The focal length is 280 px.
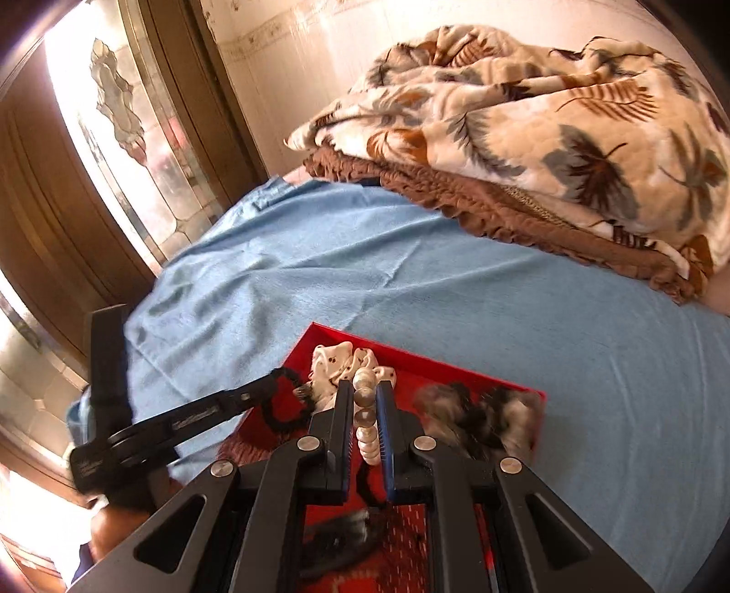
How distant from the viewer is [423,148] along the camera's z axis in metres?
0.347

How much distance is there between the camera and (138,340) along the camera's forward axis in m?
0.383

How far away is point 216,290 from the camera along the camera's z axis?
391mm

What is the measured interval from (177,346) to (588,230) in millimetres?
611

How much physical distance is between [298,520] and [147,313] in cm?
52.9

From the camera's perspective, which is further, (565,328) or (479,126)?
(479,126)

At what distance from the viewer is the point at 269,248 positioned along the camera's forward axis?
0.464 metres

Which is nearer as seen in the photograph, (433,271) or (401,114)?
(433,271)

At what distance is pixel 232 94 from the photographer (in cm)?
70.2

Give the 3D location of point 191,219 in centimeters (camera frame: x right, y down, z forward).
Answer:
(-59.7, -34.1, 82.2)

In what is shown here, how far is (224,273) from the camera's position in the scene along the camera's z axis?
442 millimetres

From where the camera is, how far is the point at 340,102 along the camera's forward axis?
51.0cm

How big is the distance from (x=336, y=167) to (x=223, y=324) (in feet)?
1.296

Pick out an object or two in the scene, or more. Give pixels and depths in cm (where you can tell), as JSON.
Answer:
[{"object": "red tray", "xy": [450, 375], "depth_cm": 22.9}, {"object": "pearl bracelet", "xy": [365, 418]}]

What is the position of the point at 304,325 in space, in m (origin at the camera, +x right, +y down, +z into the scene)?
(-0.068, 0.012, 0.333)

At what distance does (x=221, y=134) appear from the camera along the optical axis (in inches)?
30.19

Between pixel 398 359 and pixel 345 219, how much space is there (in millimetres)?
292

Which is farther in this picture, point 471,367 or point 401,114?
point 401,114
